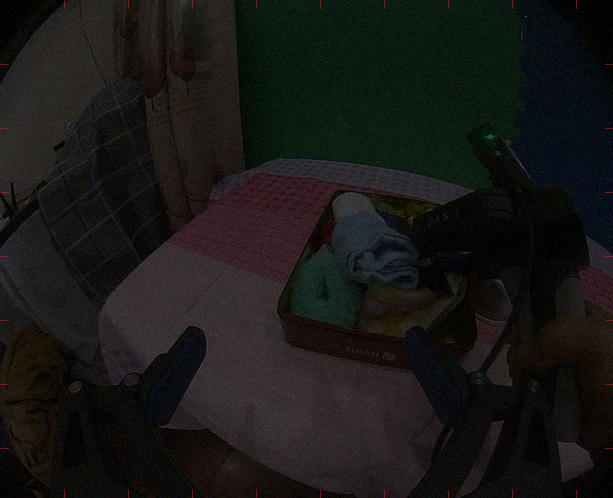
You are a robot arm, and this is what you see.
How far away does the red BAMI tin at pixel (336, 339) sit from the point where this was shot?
The depth is 180mm.

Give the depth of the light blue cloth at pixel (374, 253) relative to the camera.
Approximately 174mm.

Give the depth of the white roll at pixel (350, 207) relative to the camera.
I'd say 287mm.

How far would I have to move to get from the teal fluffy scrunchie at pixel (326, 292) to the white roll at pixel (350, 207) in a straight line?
It comes to 125mm.

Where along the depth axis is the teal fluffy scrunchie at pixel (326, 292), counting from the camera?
The camera is 217mm from the teal fluffy scrunchie at pixel (326, 292).

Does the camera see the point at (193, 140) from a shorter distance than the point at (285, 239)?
Nope.

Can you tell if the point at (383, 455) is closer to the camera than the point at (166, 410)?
Nope.

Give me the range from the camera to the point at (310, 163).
The point at (310, 163) sits about 577mm away.

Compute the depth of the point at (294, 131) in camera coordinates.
Somewhere near 574mm.

